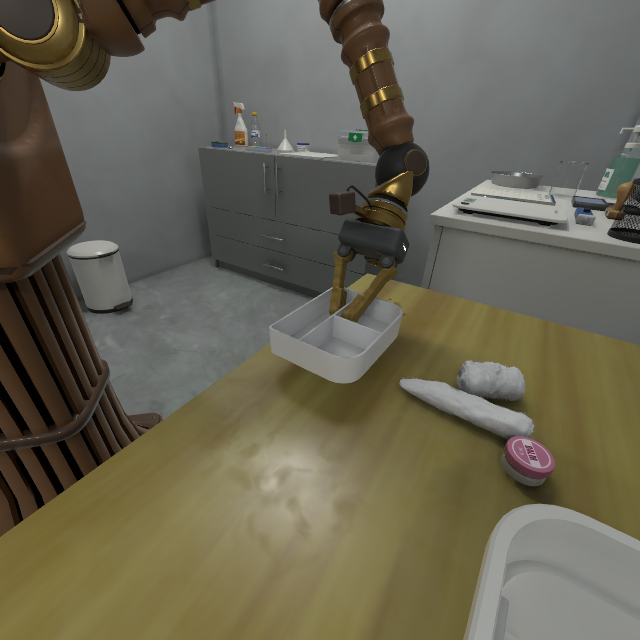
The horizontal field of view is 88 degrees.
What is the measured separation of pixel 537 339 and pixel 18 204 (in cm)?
73.7

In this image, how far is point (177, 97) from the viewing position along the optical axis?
2198mm

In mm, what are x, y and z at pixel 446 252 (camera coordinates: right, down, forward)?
(285, -152, 737)

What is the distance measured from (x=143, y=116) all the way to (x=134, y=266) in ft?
3.134

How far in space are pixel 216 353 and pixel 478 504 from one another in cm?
153.5

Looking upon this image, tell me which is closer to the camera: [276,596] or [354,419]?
[276,596]

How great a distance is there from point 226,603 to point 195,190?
9.042 ft

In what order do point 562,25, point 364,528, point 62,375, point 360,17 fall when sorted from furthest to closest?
point 562,25
point 62,375
point 360,17
point 364,528

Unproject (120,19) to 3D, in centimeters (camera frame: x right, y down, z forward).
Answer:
(-21.9, -33.0, 36.0)

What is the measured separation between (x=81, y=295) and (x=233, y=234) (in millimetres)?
1035

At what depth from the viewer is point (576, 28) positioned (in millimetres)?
1384

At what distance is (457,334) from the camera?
49.8cm

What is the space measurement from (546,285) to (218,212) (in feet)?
7.094

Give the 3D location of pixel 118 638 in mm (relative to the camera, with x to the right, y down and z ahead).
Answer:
(-118, 187, 192)

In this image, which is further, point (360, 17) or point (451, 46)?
point (451, 46)

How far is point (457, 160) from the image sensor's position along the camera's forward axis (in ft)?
5.941

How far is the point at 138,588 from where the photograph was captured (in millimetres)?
213

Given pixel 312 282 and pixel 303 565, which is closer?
pixel 303 565

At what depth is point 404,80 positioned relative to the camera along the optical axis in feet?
5.869

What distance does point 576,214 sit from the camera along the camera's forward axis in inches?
28.39

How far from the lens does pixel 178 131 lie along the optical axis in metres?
2.274

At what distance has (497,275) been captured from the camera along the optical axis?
701mm

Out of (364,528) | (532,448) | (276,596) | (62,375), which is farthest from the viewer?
(62,375)
